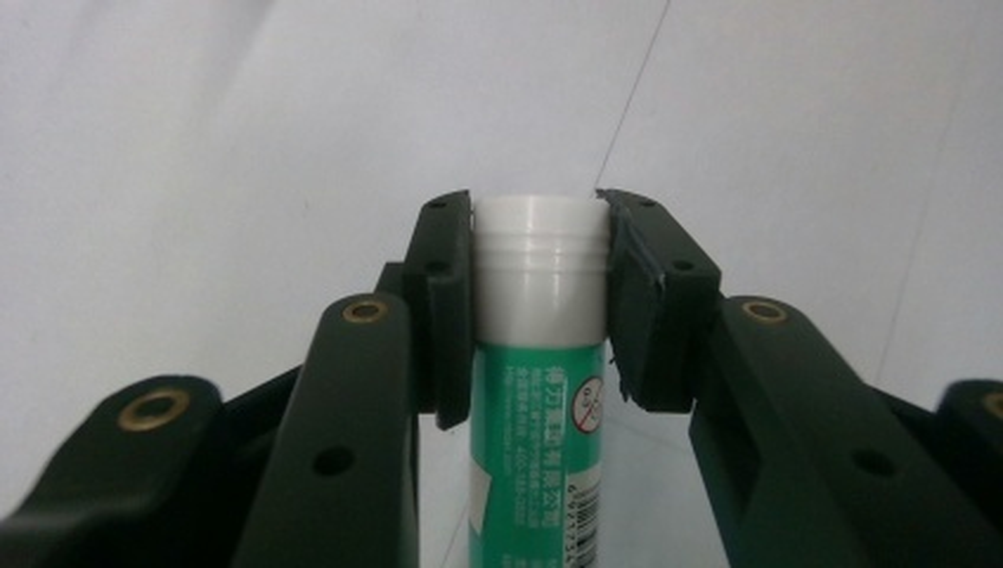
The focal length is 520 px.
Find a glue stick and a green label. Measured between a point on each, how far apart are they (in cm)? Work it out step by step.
Glue stick: pixel (540, 235), depth ≈ 9.6 cm
Green label: pixel (538, 384), depth ≈ 9.6 cm
Offset across the image ≈ 2.8 cm
Depth offset = 9.6 - 9.6 = 0.0 cm
Straight-line distance = sqrt(offset across the image^2 + depth offset^2) = sqrt(2.8^2 + 0.0^2) = 2.8 cm
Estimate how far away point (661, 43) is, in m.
0.166
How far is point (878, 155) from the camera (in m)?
0.154
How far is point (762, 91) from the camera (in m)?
0.160
